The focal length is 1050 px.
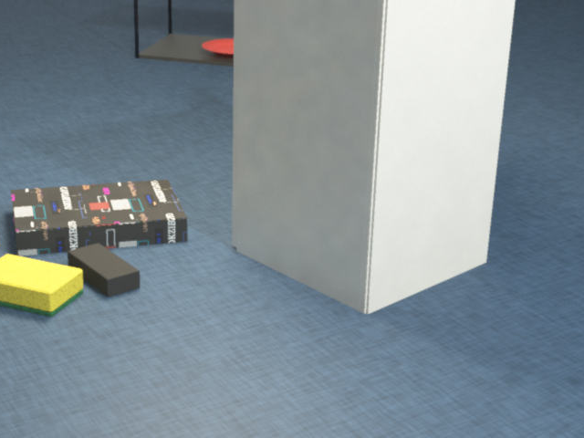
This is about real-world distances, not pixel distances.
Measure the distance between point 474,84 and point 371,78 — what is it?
7.01 inches

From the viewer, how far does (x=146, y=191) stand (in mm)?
1552

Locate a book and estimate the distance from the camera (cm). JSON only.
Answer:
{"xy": [97, 216], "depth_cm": 145.7}

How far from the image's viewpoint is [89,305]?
1290mm

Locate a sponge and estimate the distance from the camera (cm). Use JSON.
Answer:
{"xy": [28, 285], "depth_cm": 126.1}

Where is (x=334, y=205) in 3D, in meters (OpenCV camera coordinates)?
(0.052, -0.016, 1.282)

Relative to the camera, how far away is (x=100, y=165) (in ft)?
5.754

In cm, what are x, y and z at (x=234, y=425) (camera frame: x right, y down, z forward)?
(-5.7, 20.7, 105.7)

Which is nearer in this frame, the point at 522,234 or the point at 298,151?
the point at 298,151

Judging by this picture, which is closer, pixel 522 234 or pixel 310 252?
pixel 310 252

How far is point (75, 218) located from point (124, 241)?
0.242 feet

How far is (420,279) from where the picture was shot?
4.407 feet

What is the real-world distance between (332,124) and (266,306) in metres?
0.239

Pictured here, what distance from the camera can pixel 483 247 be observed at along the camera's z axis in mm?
1424

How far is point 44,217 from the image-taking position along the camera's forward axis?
57.01 inches

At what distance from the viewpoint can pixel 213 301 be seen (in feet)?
4.292

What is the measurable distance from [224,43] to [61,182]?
93.5 centimetres

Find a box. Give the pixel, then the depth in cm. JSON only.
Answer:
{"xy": [104, 269], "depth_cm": 132.6}

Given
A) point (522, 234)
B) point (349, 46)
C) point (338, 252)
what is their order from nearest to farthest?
point (349, 46)
point (338, 252)
point (522, 234)

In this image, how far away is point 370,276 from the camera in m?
1.269
